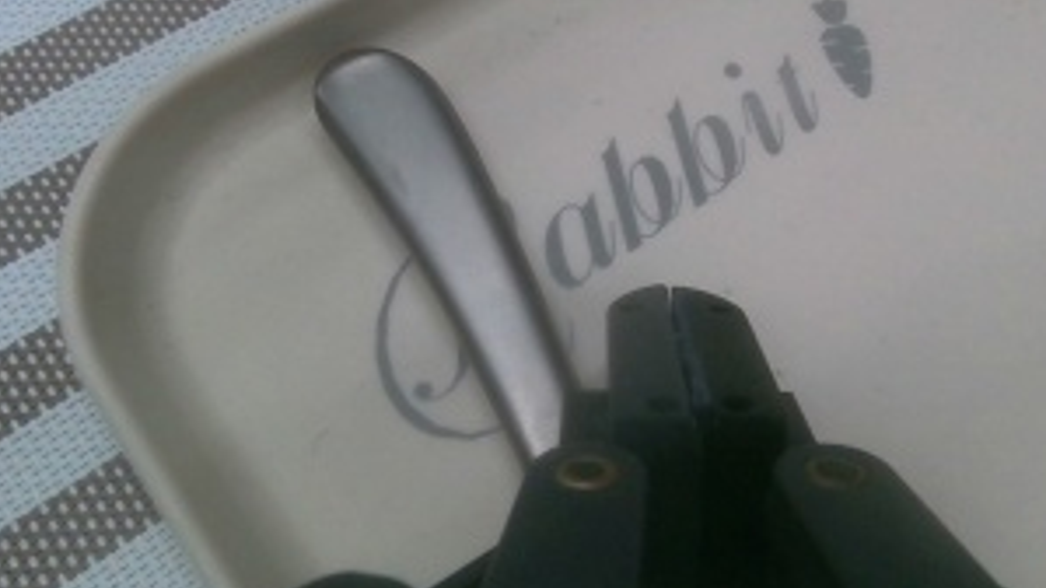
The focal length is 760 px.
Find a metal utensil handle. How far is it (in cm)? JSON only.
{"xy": [386, 113], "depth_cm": 11.8}
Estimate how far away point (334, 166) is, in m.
0.119
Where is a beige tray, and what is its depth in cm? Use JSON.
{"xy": [1012, 243], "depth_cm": 12.8}
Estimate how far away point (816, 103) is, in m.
0.131
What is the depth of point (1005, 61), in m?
0.137
